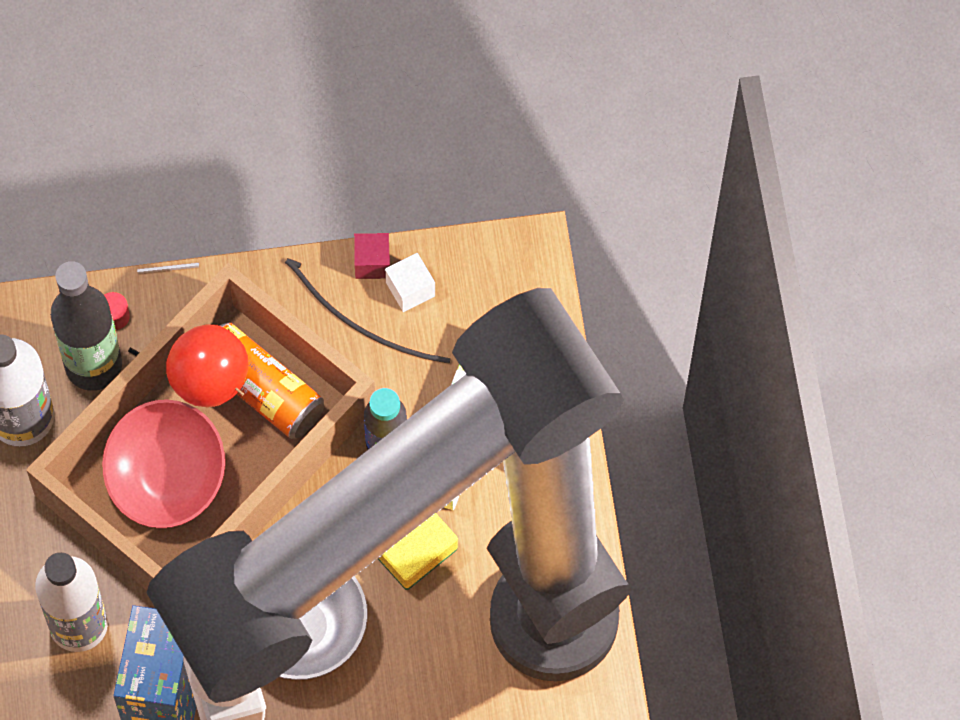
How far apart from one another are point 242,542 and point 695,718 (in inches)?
53.76

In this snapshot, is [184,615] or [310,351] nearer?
[184,615]

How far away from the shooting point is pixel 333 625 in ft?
11.50

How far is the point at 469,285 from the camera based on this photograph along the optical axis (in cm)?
365.0

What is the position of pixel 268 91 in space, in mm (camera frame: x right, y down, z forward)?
(-271, -344, 4473)

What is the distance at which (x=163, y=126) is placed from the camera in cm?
445.3

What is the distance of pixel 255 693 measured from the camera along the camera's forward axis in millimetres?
3047

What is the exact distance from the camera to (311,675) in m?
3.45

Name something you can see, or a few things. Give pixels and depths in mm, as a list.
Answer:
- bowl (163, 463): 3555 mm
- cube (371, 255): 3623 mm

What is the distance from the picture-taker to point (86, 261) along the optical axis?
4.38 m

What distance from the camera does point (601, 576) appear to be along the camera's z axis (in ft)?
10.87

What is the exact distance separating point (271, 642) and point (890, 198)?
5.794 ft

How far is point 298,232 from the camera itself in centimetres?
440.0

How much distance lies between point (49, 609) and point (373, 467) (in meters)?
0.65

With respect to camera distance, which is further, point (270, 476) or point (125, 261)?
point (125, 261)

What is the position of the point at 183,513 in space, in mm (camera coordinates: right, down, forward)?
(-300, 155, 3528)

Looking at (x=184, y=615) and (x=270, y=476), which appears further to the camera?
(x=270, y=476)

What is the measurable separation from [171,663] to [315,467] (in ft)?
1.07
